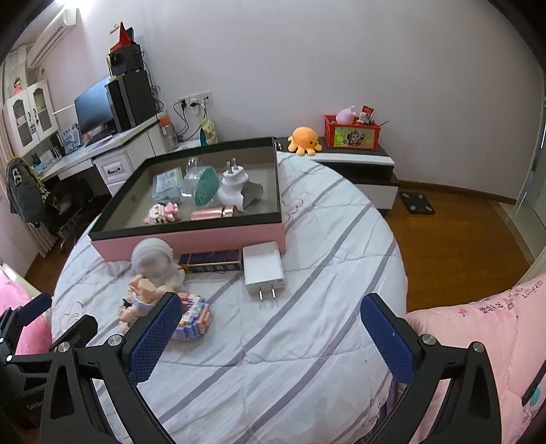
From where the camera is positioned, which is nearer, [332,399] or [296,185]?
[332,399]

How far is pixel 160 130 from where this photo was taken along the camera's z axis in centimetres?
122.3

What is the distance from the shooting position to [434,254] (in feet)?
3.362

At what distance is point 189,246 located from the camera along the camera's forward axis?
23.5cm

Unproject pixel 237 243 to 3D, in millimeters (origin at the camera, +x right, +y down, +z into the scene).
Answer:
(-39, 24, 235)

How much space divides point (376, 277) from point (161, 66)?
5.411 feet

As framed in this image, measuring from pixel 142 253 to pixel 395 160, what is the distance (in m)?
1.711

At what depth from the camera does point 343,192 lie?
0.323m

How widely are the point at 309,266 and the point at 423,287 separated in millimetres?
1041

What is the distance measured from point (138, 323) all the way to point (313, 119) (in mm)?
1459

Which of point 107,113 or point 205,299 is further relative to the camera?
point 107,113

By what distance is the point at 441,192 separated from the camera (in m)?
1.496

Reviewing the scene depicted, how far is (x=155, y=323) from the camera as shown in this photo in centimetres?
7.5

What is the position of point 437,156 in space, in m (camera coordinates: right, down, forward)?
(1.341, -0.561, 1.309)

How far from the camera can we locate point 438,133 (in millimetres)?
1183

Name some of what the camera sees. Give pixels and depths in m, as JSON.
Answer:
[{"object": "dark blue box", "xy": [209, 261], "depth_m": 0.232}, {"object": "white plug", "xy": [232, 186], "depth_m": 0.282}, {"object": "colourful block toy", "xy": [194, 315], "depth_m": 0.168}, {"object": "white charger", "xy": [262, 267], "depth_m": 0.210}, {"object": "red box", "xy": [351, 134], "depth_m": 1.131}]

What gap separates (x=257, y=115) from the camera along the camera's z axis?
130.0cm

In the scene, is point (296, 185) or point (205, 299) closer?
point (205, 299)
